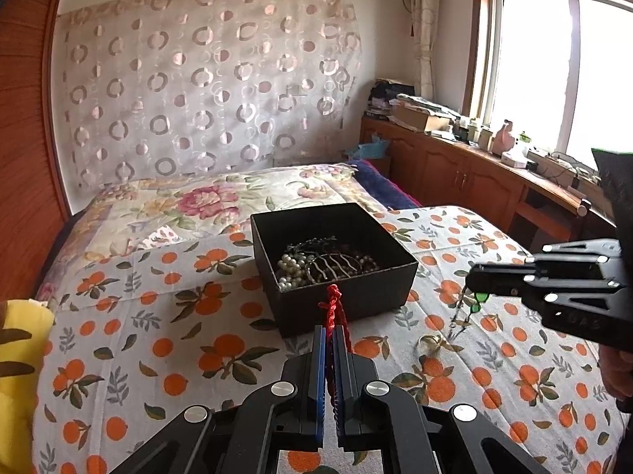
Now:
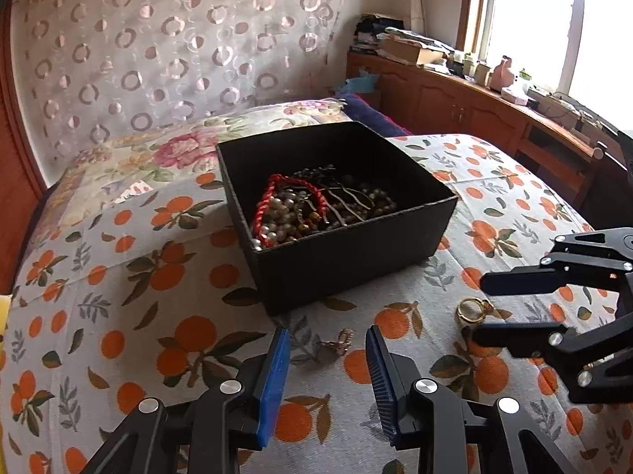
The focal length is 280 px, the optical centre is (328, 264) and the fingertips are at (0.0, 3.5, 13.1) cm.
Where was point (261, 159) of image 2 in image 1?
[283, 229]
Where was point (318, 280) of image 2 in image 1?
[317, 315]
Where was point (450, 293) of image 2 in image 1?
[413, 331]
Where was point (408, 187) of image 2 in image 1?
[387, 256]
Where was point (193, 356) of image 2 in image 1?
[226, 360]
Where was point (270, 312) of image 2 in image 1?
[283, 335]
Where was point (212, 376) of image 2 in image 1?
[239, 373]
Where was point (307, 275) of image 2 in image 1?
[310, 311]
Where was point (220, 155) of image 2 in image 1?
[254, 223]
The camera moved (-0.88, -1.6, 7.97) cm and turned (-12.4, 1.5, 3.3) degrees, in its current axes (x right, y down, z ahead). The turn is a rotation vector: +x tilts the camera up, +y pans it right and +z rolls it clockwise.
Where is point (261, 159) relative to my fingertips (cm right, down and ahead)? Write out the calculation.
In image 1: (283, 229)
Lens distortion: small
Without the rotation = (283, 229) rotated by (12.4, -1.5, -3.3) degrees = (269, 168)
Disparity in y = 168 − 159 = 9 px, too small to triangulate
Estimated depth ≈ 21.0 cm
Right of the camera ≈ -5.4 cm
Down from the camera ≈ -8.6 cm
From the fingertips = (right, down, depth) − fingertips = (-5.4, -8.6, 21.0) − (0.0, 3.5, 13.1) = (-5.4, -12.1, 7.9) cm
Between the fingers? no
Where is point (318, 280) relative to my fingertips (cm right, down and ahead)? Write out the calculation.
In image 1: (317, 315)
Lens distortion: small
Without the rotation = (317, 315) rotated by (12.4, -1.5, -3.3) degrees = (311, 255)
Disparity in y = 255 − 280 = -25 px
Pixels from centre = 255 − 264 = -9 px
Depth = (focal length × move down − pixels from centre × move ahead) ÷ disparity = (280 × (-1.6) − (-9) × 7.97) ÷ (-25) = (-448 − (-71.73)) ÷ (-25) = -376.27 ÷ (-25) = 15.1 cm
Right of the camera = (x − centre x) × depth ÷ focal length = (318 − 328) × 15.1 ÷ 280 = -0.5 cm
Down from the camera = (y − centre y) × depth ÷ focal length = (280 − 264) × 15.1 ÷ 280 = 0.9 cm
From the fingertips = (right, down, depth) − fingertips = (-0.5, 0.9, 15.1) − (0.0, 3.5, 13.1) = (-0.5, -2.6, 2.0) cm
Between the fingers? no
